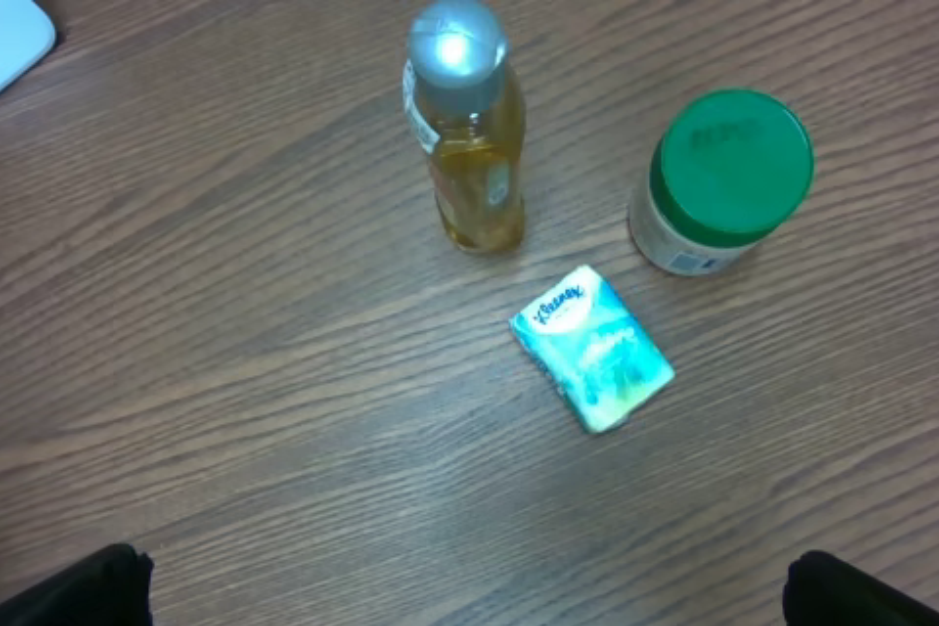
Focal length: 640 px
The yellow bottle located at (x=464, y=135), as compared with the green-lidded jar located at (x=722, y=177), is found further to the left in the image.
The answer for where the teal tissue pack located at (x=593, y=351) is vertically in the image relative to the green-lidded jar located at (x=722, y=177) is down.
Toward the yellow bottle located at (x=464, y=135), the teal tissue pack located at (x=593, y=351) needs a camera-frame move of 6.2 cm left, 7.7 cm up and 9.4 cm back.
